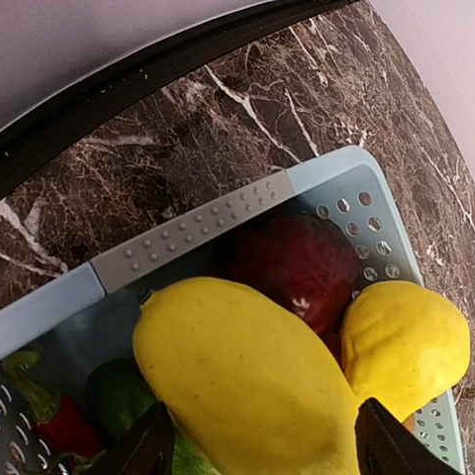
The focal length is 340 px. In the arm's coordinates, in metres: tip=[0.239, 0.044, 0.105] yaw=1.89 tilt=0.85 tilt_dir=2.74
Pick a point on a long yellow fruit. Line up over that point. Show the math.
Long yellow fruit: at (241, 367)
Going straight down, the gripper lands at: (265, 418)
Error right in the picture ≈ -0.009 m
Error up in the picture ≈ 0.018 m
Picture right, in the arm's axes = (cos(yaw), sin(yaw)) = (cos(1.89), sin(1.89)) = (-0.314, 0.949)
Picture up, in the arm's axes = (-sin(yaw), cos(yaw)) = (-0.949, -0.314)
Move = error right × picture right + error up × picture up = -0.009 × (-0.314, 0.949) + 0.018 × (-0.949, -0.314) = (-0.014, -0.014) m
Goal = tip + move = (0.239, 0.044) + (-0.014, -0.014) = (0.225, 0.030) m
Distance to move = √((-0.014)² + (-0.014)²) = 0.01980 m
Lined up to begin with (within 0.02 m)? 0.01980 < 0.02, so yes
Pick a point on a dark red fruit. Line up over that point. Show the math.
Dark red fruit: at (291, 261)
Going straight down, the gripper lands at: (265, 418)
Error right in the picture ≈ 0.036 m
Error up in the picture ≈ 0.052 m
Picture right, in the arm's axes = (cos(yaw), sin(yaw)) = (cos(1.89), sin(1.89)) = (-0.314, 0.949)
Picture up, in the arm's axes = (-sin(yaw), cos(yaw)) = (-0.949, -0.314)
Move = error right × picture right + error up × picture up = 0.036 × (-0.314, 0.949) + 0.052 × (-0.949, -0.314) = (-0.061, 0.018) m
Goal = tip + move = (0.239, 0.044) + (-0.061, 0.018) = (0.178, 0.062) m
Distance to move = √((-0.061)² + 0.018²) = 0.064 m
Lined up to begin with (within 0.02 m)? 0.064 ≥ 0.02, so no
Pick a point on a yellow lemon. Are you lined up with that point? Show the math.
Yellow lemon: at (405, 339)
Going straight down, the gripper lands at: (265, 418)
Error right in the picture ≈ 0.067 m
Error up in the picture ≈ 0.017 m
Picture right, in the arm's axes = (cos(yaw), sin(yaw)) = (cos(1.89), sin(1.89)) = (-0.314, 0.949)
Picture up, in the arm's axes = (-sin(yaw), cos(yaw)) = (-0.949, -0.314)
Move = error right × picture right + error up × picture up = 0.067 × (-0.314, 0.949) + 0.017 × (-0.949, -0.314) = (-0.037, 0.058) m
Goal = tip + move = (0.239, 0.044) + (-0.037, 0.058) = (0.202, 0.102) m
Distance to move = √((-0.037)² + 0.058²) = 0.069 m
Lined up (within 0.02 m)? 0.069 ≥ 0.02, so no
